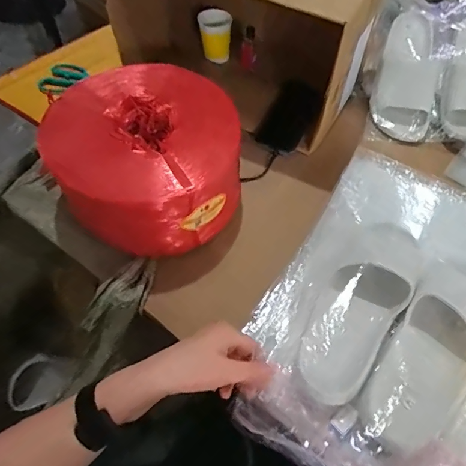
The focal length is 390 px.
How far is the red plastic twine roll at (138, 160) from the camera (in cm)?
58.0
